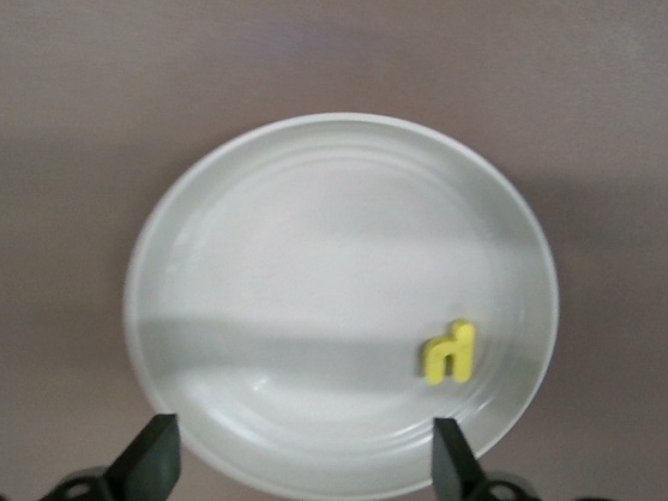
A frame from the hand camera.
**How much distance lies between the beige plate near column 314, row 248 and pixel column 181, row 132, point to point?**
0.080 m.

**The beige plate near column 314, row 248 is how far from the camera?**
0.224 m.

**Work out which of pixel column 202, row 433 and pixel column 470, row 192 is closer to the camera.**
Pixel column 470, row 192.

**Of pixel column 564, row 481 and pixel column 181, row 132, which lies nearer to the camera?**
Pixel column 181, row 132.

